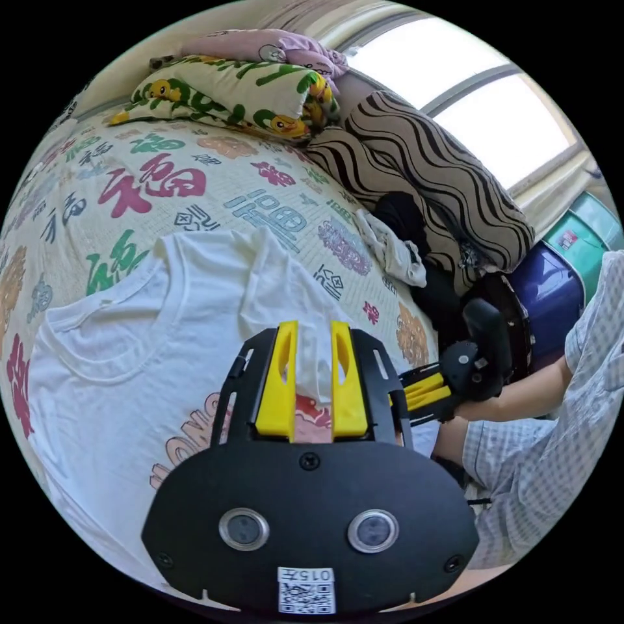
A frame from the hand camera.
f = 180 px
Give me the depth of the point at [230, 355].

Approximately 191 millimetres.

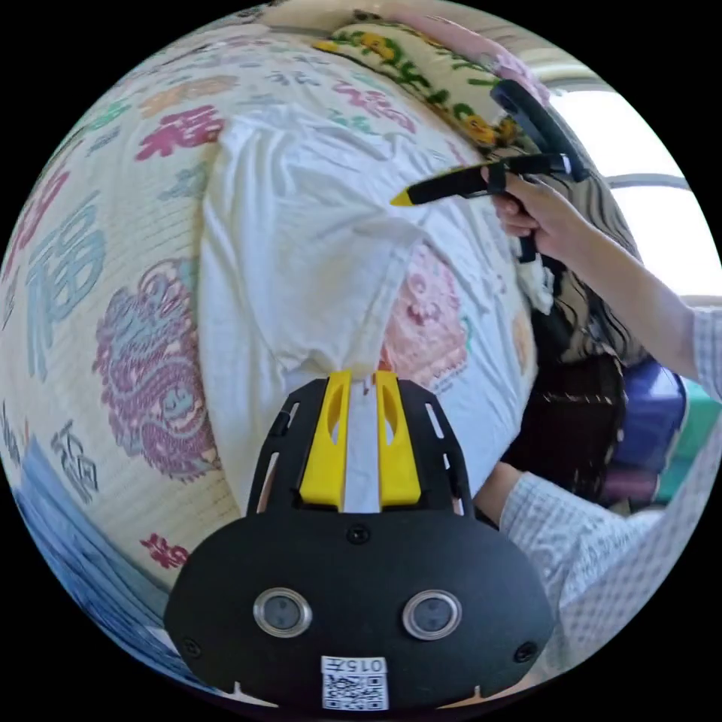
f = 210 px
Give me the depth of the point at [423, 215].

Approximately 264 millimetres.

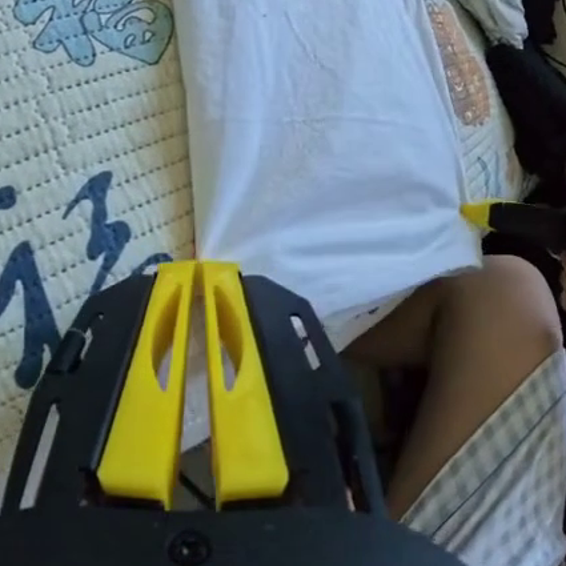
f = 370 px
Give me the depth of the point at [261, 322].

Approximately 98 millimetres.

